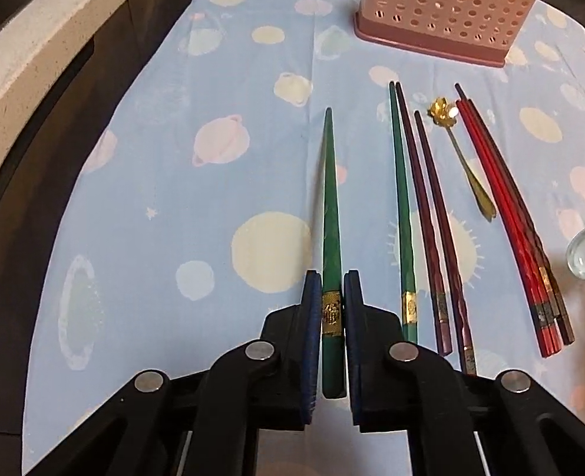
**Question:** What is the Euclidean distance between pixel [258, 409] and pixel [42, 98]? (Unit: mm) Just the number.
**Answer:** 329

**Question:** Is pixel [263, 279] or pixel [42, 98] the nearer one?
**Answer:** pixel [263, 279]

**Question:** Which one is closer to the lens, pixel [583, 129] or pixel [258, 409], in this image?
**Answer:** pixel [258, 409]

**Question:** Compute the depth of pixel [159, 54] in camera coordinates. (Unit: mm) Just the number.
**Answer:** 311

